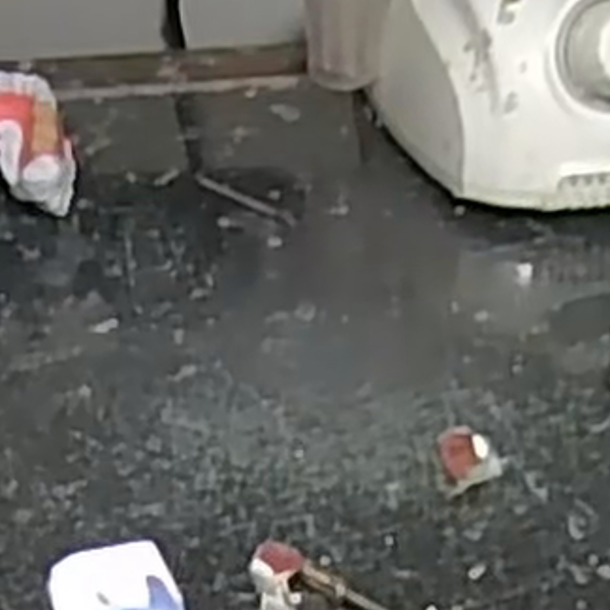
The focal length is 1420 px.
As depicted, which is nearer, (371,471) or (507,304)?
(371,471)

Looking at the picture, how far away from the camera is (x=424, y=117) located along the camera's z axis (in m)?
0.508

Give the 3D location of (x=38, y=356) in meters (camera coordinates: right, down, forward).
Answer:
(-0.082, 0.016, 0.434)

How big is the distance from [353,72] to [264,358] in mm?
140

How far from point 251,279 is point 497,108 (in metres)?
0.097

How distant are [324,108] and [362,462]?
0.207m

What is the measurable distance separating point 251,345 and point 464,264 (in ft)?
0.267

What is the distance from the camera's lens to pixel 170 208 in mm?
502

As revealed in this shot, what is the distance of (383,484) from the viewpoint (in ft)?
1.271

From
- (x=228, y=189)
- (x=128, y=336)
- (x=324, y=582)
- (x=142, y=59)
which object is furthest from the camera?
(x=142, y=59)

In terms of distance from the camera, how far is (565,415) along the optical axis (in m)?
0.411

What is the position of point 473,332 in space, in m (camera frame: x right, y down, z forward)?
(0.051, 0.009, 0.444)

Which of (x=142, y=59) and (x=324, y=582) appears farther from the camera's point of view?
(x=142, y=59)

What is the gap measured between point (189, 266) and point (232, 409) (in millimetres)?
75

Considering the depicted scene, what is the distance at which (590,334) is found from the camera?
441 millimetres

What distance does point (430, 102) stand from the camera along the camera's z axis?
0.498 metres

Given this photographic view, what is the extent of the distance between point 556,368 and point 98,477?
13.9 centimetres

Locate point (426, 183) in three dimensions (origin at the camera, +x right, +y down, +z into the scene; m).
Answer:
(0.042, -0.043, 0.514)

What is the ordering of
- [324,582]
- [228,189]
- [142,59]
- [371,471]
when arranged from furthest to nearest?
1. [142,59]
2. [228,189]
3. [371,471]
4. [324,582]

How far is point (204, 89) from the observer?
1.914ft

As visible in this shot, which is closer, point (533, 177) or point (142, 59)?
point (533, 177)

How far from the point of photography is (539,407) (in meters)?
0.414

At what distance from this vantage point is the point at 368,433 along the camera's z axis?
1.327ft
